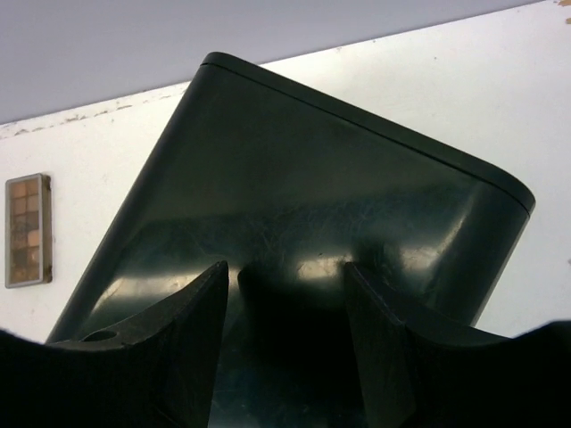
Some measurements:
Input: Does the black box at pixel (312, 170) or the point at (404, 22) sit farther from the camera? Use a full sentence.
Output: Between the black box at pixel (312, 170) and the point at (404, 22), the one lying at greater depth is the point at (404, 22).
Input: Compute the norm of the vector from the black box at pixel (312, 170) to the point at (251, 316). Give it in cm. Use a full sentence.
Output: Taking depth into account, the black box at pixel (312, 170) and the point at (251, 316) are 7.2 centimeters apart.
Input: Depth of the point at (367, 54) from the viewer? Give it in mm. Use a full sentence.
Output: The point at (367, 54) sits 364 millimeters from the camera.
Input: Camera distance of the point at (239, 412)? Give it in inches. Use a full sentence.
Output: The range from the camera to the point at (239, 412) is 6.0 inches.
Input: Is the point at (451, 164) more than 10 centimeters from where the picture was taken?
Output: yes
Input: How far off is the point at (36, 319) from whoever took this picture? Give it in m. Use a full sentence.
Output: The camera sees the point at (36, 319) at a depth of 0.391 meters.
